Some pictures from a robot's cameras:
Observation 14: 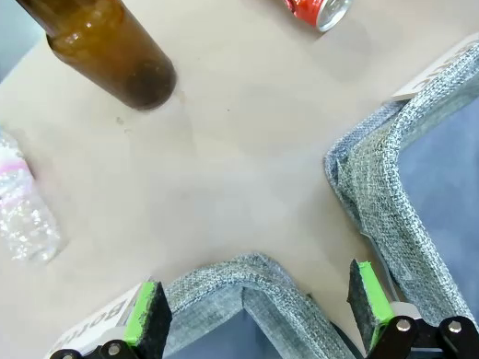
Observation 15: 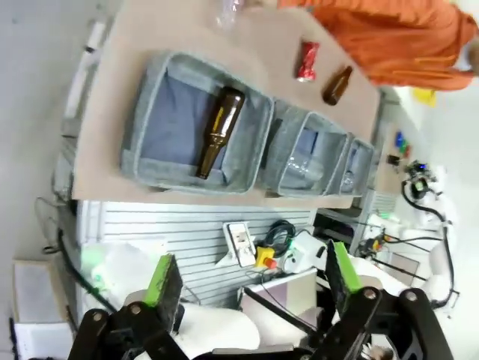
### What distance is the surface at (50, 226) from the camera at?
113.6 cm

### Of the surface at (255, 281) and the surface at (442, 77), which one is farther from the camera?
the surface at (255, 281)

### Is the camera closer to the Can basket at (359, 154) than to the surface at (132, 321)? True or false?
false

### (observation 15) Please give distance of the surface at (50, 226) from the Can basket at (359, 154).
152.7 cm

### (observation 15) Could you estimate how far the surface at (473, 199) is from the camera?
251.7 cm

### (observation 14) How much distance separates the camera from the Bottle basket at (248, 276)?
17.1 cm

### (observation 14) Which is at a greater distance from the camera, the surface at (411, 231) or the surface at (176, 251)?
the surface at (176, 251)

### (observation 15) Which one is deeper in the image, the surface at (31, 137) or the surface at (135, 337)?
the surface at (31, 137)

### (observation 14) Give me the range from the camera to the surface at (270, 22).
26.7 cm

